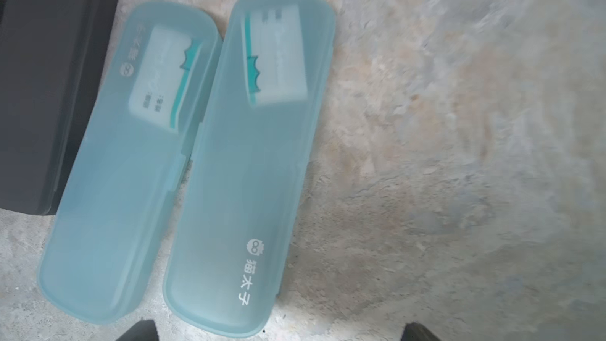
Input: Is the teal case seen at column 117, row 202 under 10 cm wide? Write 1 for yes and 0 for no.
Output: 1
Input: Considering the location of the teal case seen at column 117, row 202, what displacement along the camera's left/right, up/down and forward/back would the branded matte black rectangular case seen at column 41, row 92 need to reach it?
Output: right 6.5 cm / down 7.8 cm / back 0.9 cm
